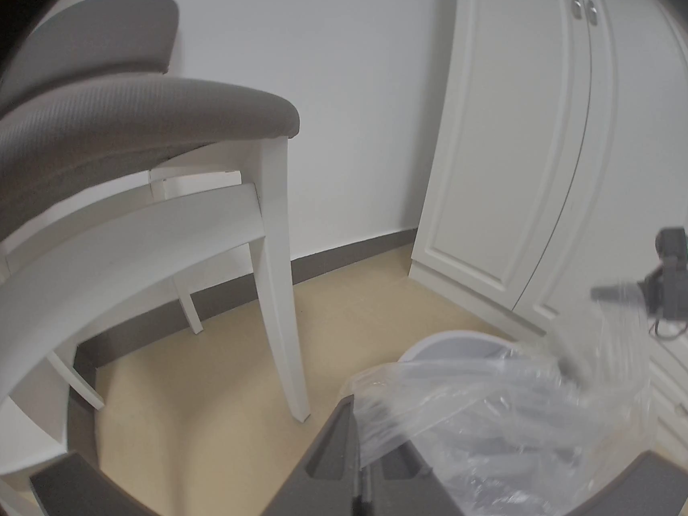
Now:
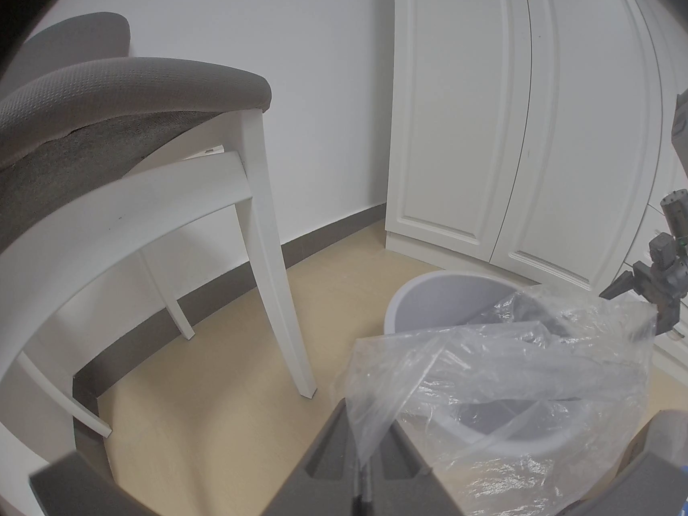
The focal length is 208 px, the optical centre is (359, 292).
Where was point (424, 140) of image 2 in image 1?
[466, 173]
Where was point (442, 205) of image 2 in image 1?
[473, 243]
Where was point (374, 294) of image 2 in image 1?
[388, 324]
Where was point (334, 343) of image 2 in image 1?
[337, 370]
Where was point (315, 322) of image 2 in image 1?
[322, 344]
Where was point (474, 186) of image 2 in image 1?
[510, 230]
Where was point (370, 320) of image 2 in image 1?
[379, 352]
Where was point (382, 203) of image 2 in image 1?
[413, 229]
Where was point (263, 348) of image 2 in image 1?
[266, 360]
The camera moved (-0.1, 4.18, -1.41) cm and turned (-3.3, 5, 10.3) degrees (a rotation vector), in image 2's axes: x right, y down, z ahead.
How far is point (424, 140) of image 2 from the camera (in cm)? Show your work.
Match in image 1: (466, 173)
Lens distortion: too large to triangulate
Depth: about 53.1 cm
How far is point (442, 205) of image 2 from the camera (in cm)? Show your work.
Match in image 1: (473, 243)
Lens distortion: too large to triangulate
Depth: about 61.3 cm
